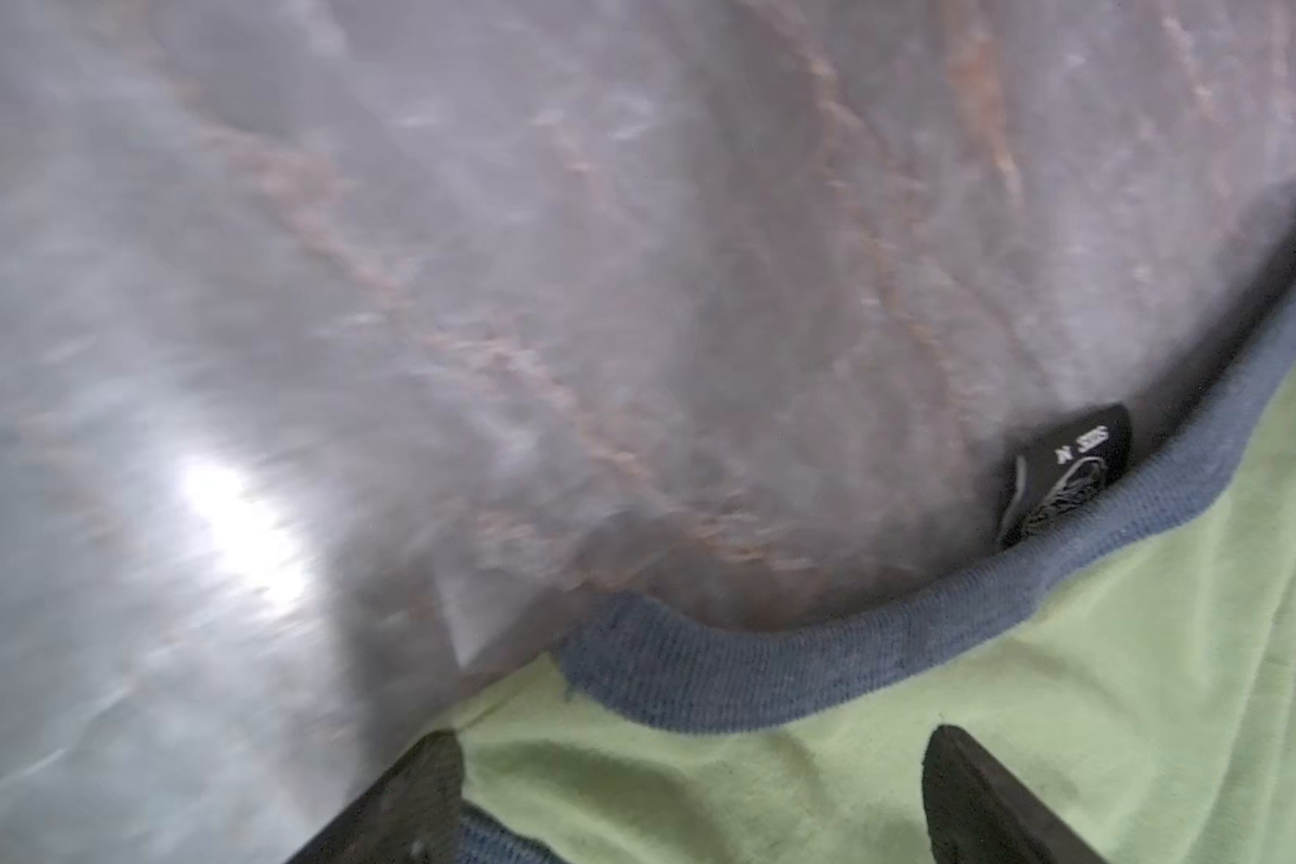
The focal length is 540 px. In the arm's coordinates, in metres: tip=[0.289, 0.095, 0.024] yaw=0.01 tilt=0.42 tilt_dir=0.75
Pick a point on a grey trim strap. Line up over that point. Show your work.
Grey trim strap: at (647, 643)
Where the gripper would land: (669, 738)
Gap right in the picture: about -0.003 m
Gap up in the picture: about 0.018 m
Picture right, in the arm's axes = (cos(yaw), sin(yaw)) = (cos(0.01), sin(0.01)) = (1.000, 0.010)
Picture up, in the arm's axes = (-sin(yaw), cos(yaw)) = (-0.010, 1.000)
Move = gap right * picture right + gap up * picture up = -0.003 * (1.000, 0.010) + 0.018 * (-0.010, 1.000) = (-0.003, 0.018) m
Goal = tip + move = (0.289, 0.095) + (-0.003, 0.018) = (0.286, 0.113) m
Distance to move = sqrt((-0.003)^2 + 0.018^2) = 0.018 m
Lined up before moving (within 0.02 m)? 0.018 < 0.02, so yes
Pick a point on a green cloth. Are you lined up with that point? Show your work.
Green cloth: at (1177, 704)
Where the gripper would land: (669, 738)
Gap right in the picture: about 0.146 m
Gap up in the picture: about -0.021 m (measured parallel to the ground, though from here the point appears above the landing spot)
Picture right, in the arm's axes = (cos(yaw), sin(yaw)) = (cos(0.01), sin(0.01)) = (1.000, 0.010)
Picture up, in the arm's axes = (-sin(yaw), cos(yaw)) = (-0.010, 1.000)
Move = gap right * picture right + gap up * picture up = 0.146 * (1.000, 0.010) + (-0.021) * (-0.010, 1.000) = (0.146, -0.020) m
Goal = tip + move = (0.289, 0.095) + (0.146, -0.020) = (0.435, 0.075) m
Distance to move = sqrt(0.146^2 + (-0.020)^2) = 0.147 m
Lined up (within 0.02 m)? 0.147 >= 0.02, so no
